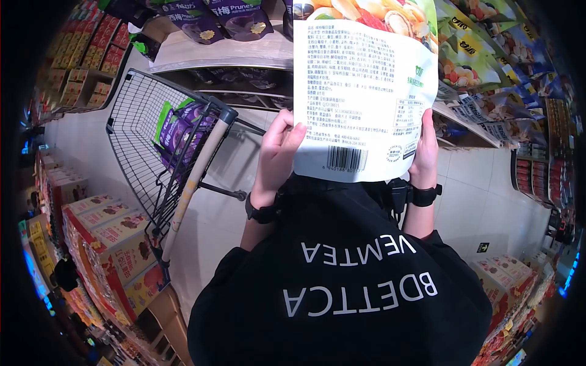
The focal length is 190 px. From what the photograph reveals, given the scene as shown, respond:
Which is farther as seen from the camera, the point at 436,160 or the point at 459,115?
the point at 459,115

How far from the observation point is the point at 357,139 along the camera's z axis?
20.5 centimetres

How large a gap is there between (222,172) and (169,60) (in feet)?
3.102

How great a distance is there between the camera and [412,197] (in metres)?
0.300

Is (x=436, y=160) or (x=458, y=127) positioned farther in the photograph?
(x=458, y=127)

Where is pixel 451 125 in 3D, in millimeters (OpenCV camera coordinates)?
(644, -236, 589)

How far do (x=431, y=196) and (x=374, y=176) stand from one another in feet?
0.472

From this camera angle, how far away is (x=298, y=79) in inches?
7.29

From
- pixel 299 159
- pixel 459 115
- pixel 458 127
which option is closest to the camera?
pixel 299 159

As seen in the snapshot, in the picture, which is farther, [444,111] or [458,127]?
[458,127]

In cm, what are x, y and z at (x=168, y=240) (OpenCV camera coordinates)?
(-36.3, 16.2, 39.8)

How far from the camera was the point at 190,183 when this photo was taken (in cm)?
37.4

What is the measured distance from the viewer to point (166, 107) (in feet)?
2.053

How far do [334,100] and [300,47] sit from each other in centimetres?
7.2

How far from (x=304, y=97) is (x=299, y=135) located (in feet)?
0.150

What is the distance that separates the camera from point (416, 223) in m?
0.301

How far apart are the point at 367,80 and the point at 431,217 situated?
0.926ft

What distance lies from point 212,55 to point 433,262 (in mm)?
793

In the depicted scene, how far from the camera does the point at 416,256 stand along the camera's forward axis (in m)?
0.192

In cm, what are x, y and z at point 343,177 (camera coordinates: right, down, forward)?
(5.3, -0.4, 23.6)

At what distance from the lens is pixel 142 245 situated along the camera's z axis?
1.074m

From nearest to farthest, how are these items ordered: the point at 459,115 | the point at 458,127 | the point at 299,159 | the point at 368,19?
the point at 368,19 → the point at 299,159 → the point at 459,115 → the point at 458,127

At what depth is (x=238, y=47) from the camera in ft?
1.569
